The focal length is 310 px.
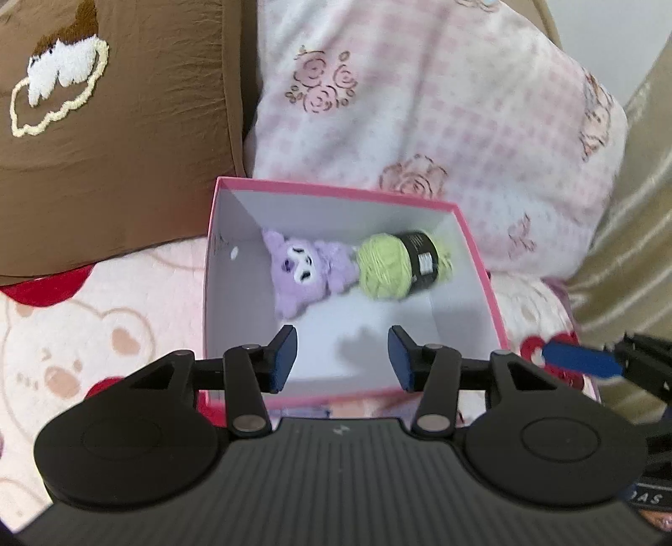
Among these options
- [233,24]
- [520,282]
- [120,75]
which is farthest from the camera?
[520,282]

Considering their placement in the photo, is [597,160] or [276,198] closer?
[276,198]

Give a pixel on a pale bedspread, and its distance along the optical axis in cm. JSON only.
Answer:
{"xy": [84, 336], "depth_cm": 25.0}

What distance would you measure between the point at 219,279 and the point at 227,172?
0.394ft

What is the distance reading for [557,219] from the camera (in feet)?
1.414

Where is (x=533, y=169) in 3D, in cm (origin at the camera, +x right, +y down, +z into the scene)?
(28.0, -13.0, 37.6)

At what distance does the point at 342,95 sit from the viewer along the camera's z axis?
287 millimetres

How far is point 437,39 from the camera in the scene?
0.256 metres

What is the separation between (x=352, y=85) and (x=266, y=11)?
12.8cm

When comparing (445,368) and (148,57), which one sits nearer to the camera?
(445,368)

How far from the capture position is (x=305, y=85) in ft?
0.939

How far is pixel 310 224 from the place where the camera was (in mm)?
360

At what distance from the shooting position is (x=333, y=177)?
1.160 ft

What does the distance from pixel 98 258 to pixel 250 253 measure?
19.3 cm

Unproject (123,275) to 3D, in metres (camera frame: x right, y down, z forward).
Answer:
(-0.246, 0.018, 0.297)

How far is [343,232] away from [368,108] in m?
0.150

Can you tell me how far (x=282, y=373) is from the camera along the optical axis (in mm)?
103

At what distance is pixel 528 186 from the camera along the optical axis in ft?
1.304
